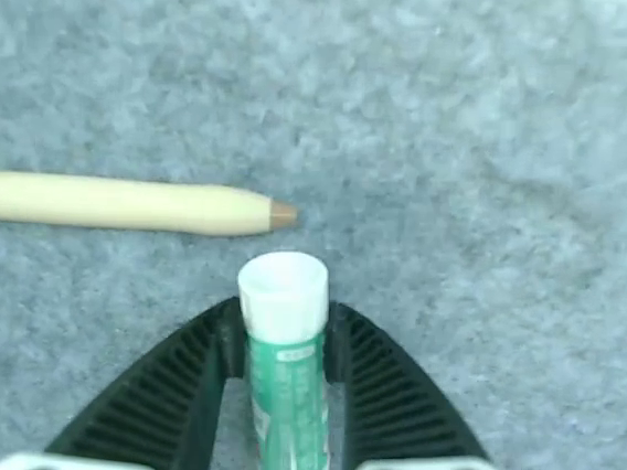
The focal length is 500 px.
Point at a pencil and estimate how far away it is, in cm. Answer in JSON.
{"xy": [109, 202], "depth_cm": 10.6}
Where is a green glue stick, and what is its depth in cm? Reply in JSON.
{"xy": [285, 401], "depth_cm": 11.7}
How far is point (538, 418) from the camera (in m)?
0.142
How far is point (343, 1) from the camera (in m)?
0.094
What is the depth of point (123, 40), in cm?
9.9
